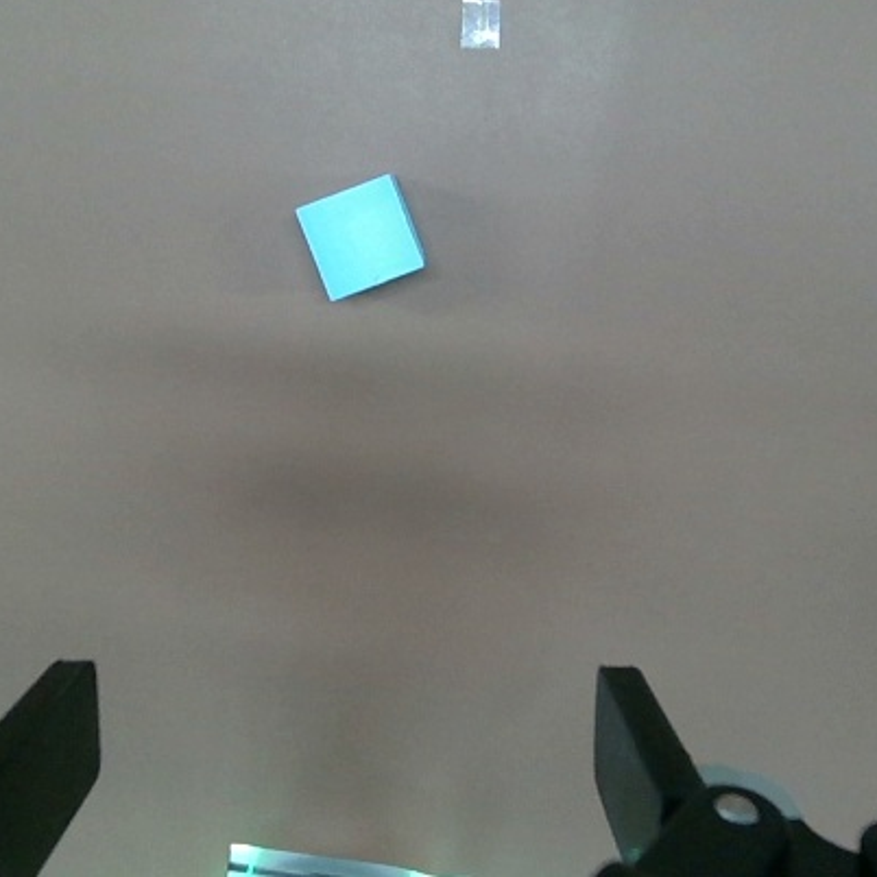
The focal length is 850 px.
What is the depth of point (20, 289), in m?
0.58
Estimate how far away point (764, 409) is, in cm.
59.0
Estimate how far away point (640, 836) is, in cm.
12.2
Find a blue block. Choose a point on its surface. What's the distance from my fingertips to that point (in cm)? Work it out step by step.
Where the fingertips would meet: pixel (350, 682), depth ≈ 16.4 cm
Blue block: pixel (365, 245), depth ≈ 51.9 cm
Forward = object depth - fingertip depth = 51.9 - 16.4 = 35.5 cm
Right of the fingertips ≈ -1.3 cm
Down from the fingertips ≈ -13.4 cm
Straight-line distance = √(forward² + right² + down²) = √(35.5² + (-1.3)² + (-13.4)²) = 38.0 cm
